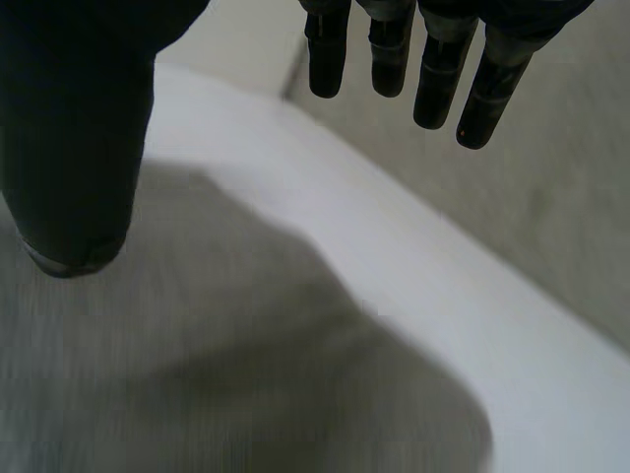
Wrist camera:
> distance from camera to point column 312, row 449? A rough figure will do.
Roughly 21 cm.
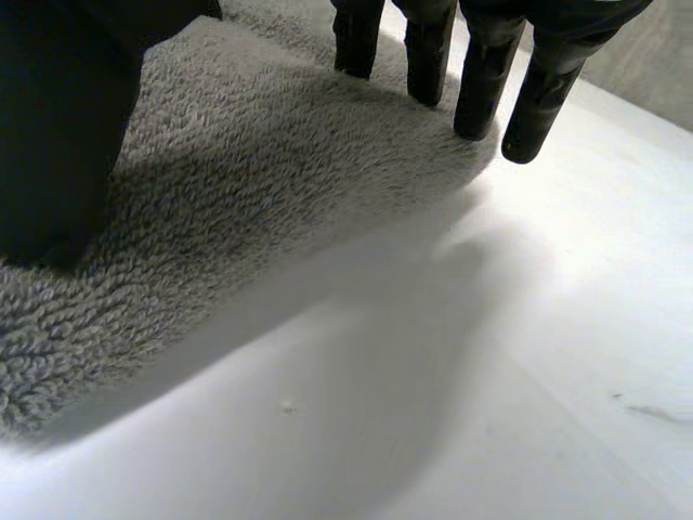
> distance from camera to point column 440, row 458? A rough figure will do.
Roughly 12 cm.
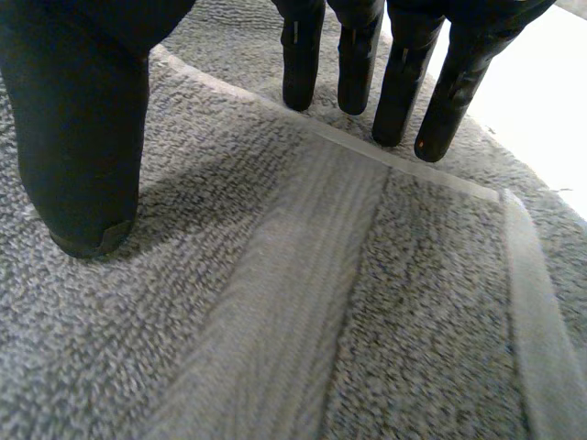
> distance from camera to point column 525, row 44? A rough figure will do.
Roughly 34 cm.
